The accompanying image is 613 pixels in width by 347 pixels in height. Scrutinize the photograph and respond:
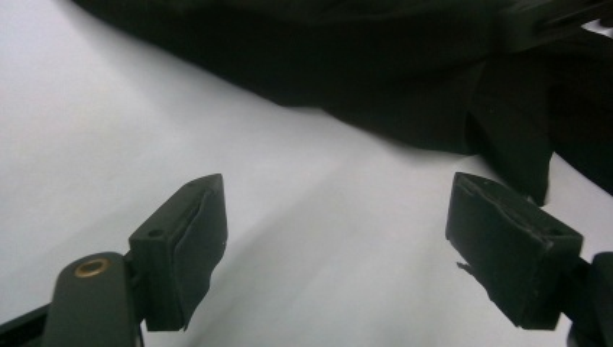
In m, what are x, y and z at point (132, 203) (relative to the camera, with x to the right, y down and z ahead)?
(-0.072, 0.012, 0.129)

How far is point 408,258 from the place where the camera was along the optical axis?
0.145 meters

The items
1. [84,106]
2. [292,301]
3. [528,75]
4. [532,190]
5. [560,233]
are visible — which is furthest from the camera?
[528,75]

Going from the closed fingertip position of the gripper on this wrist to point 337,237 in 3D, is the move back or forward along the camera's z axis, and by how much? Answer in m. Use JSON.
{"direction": "forward", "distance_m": 0.028}

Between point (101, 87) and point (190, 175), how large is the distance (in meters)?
0.067

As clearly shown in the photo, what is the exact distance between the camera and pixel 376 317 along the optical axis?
128 mm

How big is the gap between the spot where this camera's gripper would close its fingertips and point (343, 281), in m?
0.043

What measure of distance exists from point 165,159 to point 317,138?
3.00 inches

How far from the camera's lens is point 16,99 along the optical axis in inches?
5.55

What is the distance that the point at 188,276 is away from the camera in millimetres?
69

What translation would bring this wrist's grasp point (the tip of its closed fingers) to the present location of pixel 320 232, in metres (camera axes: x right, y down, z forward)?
(-0.004, 0.019, 0.028)

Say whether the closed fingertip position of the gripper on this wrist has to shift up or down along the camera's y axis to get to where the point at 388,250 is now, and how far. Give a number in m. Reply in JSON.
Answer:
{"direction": "down", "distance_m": 0.028}

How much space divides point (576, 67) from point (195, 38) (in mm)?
284

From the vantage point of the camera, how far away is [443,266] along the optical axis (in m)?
0.147

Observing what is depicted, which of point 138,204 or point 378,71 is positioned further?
point 378,71

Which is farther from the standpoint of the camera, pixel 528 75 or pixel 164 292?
pixel 528 75

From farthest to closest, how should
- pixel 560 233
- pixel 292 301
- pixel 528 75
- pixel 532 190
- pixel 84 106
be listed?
pixel 528 75, pixel 532 190, pixel 84 106, pixel 292 301, pixel 560 233

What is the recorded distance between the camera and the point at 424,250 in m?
0.149

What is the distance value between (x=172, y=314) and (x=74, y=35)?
0.176 metres

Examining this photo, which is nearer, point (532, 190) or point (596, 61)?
point (532, 190)

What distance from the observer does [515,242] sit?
0.225 ft

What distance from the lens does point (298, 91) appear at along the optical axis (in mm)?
176

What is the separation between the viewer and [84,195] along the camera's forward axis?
0.126m

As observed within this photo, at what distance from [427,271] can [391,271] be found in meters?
0.018

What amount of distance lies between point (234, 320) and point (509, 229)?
0.095m

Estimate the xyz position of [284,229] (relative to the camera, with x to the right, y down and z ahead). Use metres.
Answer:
(-0.010, 0.024, 0.138)

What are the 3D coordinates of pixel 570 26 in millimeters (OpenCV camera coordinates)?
(122, -68, 145)
